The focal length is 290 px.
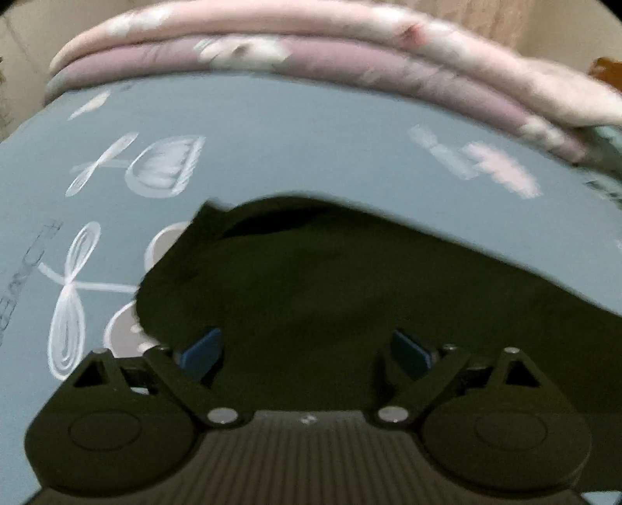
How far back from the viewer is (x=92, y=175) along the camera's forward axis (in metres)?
0.259

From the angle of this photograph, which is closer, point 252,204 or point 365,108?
point 252,204

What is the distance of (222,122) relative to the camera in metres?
0.347

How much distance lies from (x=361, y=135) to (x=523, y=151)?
44.3 centimetres

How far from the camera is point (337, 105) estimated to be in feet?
1.410

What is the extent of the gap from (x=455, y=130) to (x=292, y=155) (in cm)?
35.2

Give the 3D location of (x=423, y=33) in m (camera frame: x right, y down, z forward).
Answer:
(0.252, -0.499, 0.444)

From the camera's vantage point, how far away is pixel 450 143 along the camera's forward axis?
40.1 cm

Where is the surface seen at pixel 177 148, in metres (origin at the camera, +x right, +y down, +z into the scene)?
(-0.153, -0.134, 0.297)

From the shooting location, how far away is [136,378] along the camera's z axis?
0.269ft

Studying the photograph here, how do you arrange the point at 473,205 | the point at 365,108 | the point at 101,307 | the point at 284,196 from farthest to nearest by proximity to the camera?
the point at 365,108, the point at 473,205, the point at 284,196, the point at 101,307

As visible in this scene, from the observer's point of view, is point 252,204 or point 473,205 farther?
point 473,205

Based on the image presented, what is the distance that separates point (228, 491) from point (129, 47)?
86.8 centimetres

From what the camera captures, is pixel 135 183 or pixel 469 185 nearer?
pixel 135 183

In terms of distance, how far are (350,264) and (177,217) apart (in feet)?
0.488

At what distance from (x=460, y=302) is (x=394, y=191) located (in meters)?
0.139

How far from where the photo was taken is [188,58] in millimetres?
492

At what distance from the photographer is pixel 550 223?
12.29 inches

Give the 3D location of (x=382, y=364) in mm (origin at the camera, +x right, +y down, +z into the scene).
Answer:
(46, 61, 165)

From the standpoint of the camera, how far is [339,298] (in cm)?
19.1

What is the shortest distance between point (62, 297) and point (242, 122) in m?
0.305

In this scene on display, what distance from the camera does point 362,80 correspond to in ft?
1.698

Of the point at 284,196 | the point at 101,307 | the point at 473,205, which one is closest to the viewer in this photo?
the point at 101,307
